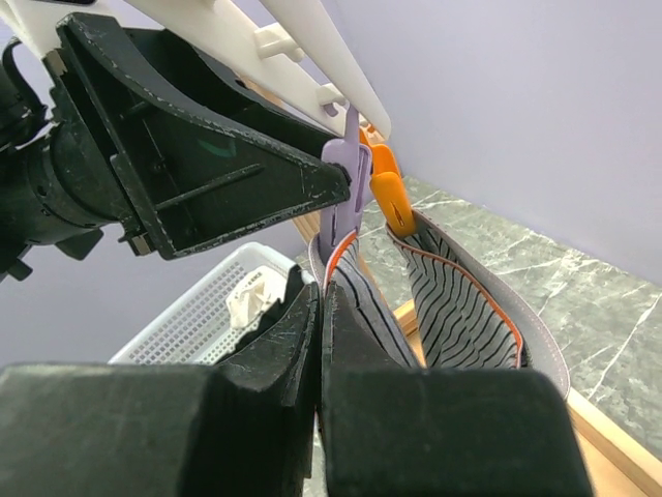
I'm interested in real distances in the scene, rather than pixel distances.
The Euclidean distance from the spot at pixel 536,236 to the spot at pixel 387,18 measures 415 millimeters.
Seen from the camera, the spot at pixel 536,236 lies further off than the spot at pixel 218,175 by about 463 millimeters.
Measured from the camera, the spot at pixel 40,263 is 661 millimeters away.
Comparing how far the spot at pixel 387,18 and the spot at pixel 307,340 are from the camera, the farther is the spot at pixel 387,18.
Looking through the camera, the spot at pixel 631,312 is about 485 millimeters away.
